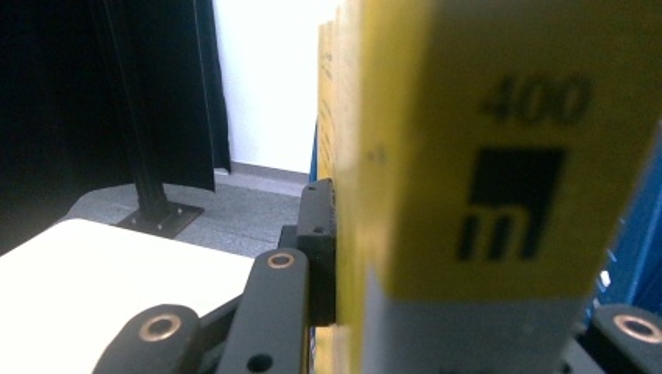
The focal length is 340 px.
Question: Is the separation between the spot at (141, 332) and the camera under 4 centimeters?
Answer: nope

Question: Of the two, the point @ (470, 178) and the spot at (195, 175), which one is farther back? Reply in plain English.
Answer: Of the point @ (470, 178) and the spot at (195, 175), the one with the larger depth is the spot at (195, 175).

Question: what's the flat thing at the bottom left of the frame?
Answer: It's a white tabletop.

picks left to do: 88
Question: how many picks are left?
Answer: 88 picks

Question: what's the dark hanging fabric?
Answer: It's a black curtain.

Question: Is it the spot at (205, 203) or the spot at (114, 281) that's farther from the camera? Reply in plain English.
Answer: In this photo, of the spot at (205, 203) and the spot at (114, 281), the more distant one is the spot at (205, 203).

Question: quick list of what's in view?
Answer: gripper fingers, yellow box, white tabletop, black curtain, metal stand, carpet, wall, something blue

